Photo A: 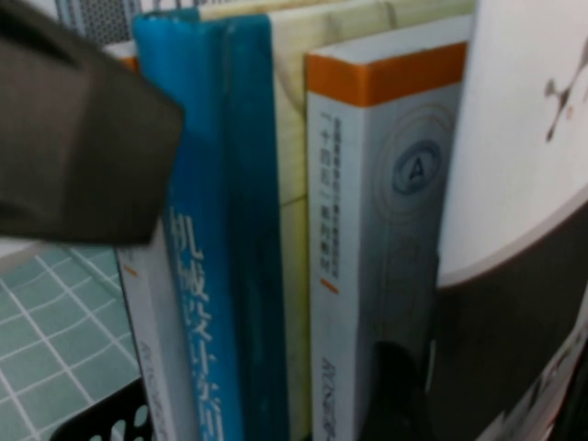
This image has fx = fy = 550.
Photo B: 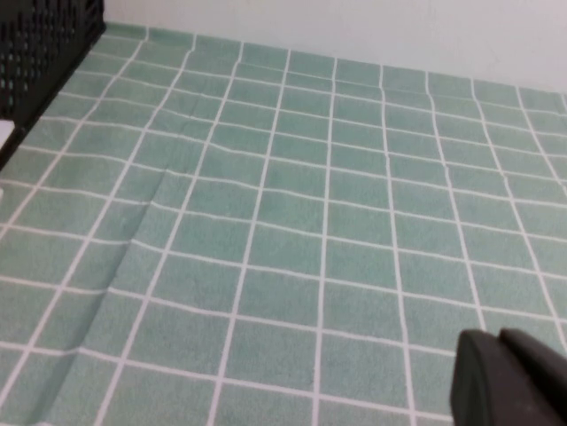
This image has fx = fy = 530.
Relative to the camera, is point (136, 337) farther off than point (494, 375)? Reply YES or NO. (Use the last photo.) YES
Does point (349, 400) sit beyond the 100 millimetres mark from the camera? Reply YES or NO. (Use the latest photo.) YES
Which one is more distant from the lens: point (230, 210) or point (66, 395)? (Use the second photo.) Point (230, 210)
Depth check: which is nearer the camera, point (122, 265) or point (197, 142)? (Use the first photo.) Point (197, 142)
